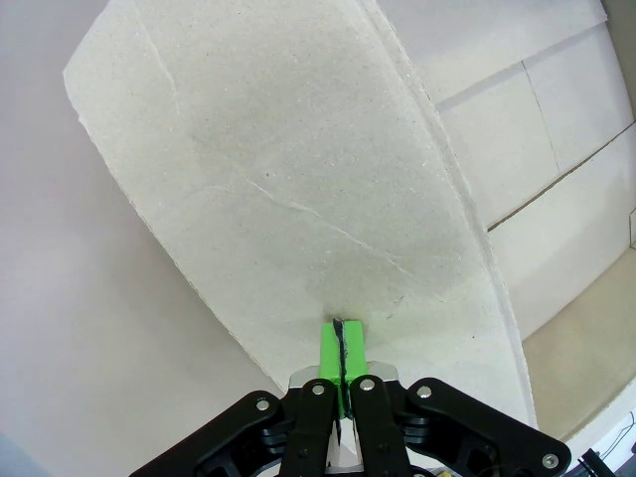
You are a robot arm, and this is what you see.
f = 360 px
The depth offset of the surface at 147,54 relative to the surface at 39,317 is -105 millimetres.
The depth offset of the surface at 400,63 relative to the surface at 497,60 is -96 millimetres.
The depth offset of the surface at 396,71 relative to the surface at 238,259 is -37 millimetres.
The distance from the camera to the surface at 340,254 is 127 millimetres.
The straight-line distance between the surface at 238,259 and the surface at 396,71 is 87 millimetres.
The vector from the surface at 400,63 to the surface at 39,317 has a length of 279 millimetres.
